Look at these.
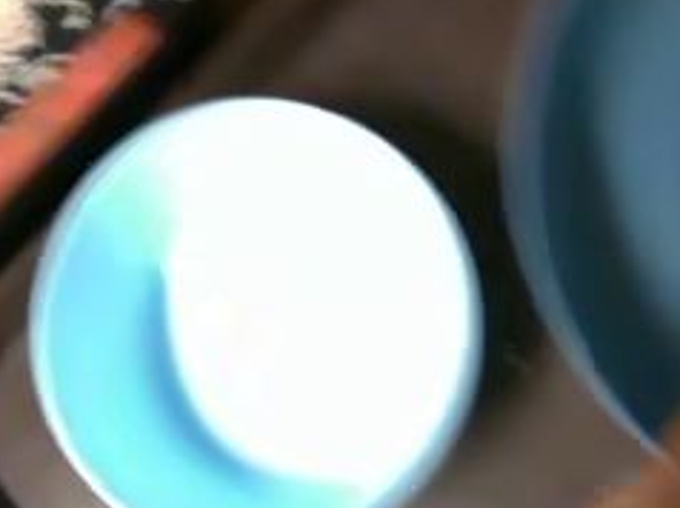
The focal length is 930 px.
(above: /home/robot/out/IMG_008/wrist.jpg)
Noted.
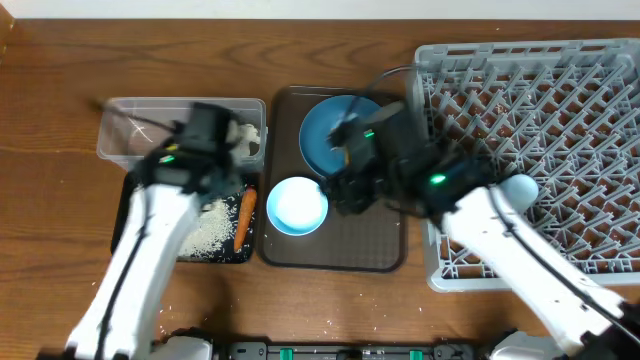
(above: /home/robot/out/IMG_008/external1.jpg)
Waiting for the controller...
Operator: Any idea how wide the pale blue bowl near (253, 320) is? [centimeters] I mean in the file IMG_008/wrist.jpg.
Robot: 12.3 cm
